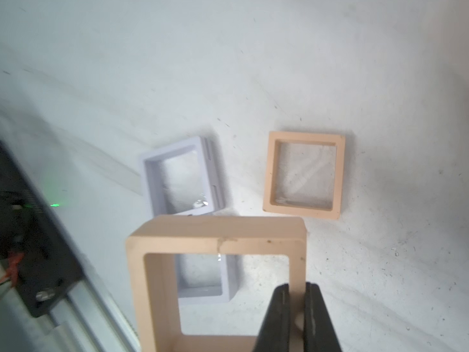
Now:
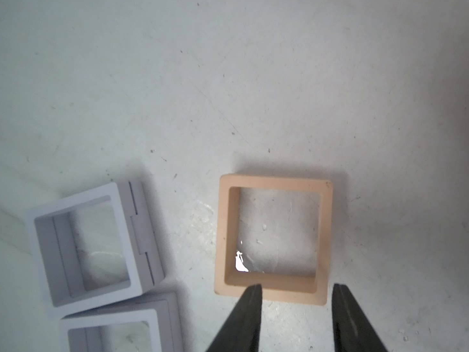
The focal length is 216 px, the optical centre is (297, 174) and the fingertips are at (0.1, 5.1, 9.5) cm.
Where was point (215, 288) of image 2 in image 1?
[263, 207]
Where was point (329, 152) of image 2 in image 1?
[343, 120]
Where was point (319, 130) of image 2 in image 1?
[336, 105]
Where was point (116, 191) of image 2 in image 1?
[199, 141]
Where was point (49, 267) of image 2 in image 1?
[151, 193]
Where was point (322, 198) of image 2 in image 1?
[337, 148]
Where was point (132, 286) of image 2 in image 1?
[207, 205]
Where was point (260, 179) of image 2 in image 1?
[296, 134]
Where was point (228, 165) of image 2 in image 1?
[272, 129]
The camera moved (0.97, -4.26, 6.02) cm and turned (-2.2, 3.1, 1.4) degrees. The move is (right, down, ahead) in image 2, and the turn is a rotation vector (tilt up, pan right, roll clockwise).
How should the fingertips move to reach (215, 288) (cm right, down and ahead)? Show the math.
In image 1: (263, 207)
Lens distortion: small
Corrected for the turn = (263, 207) rotated by (2.2, -3.1, -1.4) degrees = (252, 200)
Disparity in y = 200 - 288 = -88 px
Pixels from centre = 200 - 174 = 26 px
Depth = (focal length * move down - pixels from centre * move ahead) / disparity = (216 * (-4.26) - 26 * 6.02) / (-88) = (-920.16 - 156.52) / (-88) = -1076.68 / (-88) = 12.2 cm
Right of the camera: about -4.6 cm
Down from the camera: about 6.1 cm
Offset = (right, down, depth) - fingertips = (-4.6, 6.1, 12.2) - (0.1, 5.1, 9.5) = (-4.7, 1.0, 2.7) cm
Between the fingers? no
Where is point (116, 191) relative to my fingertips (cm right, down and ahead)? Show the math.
In image 1: (199, 141)
Lens distortion: small
Corrected for the turn = (199, 141) rotated by (2.2, -3.1, -1.4) degrees = (183, 134)
Disparity in x = 183 - 116 = 67 px
Pixels from centre = 183 - 297 = -114 px
Depth = (focal length * move right - pixels from centre * move ahead) / disparity = (216 * 0.97 - (-114) * 6.02) / 67 = (209.52 - (-686.28)) / 67 = 895.8 / 67 = 13.4 cm
Right of the camera = (x - centre x) * depth / focal length = (116 - 297) * 13.4 / 216 = -11.2 cm
Down from the camera = (y - centre y) * depth / focal length = (191 - 174) * 13.4 / 216 = 1.1 cm
Offset = (right, down, depth) - fingertips = (-11.2, 1.1, 13.4) - (0.1, 5.1, 9.5) = (-11.3, -4.0, 3.9) cm
Between the fingers? no
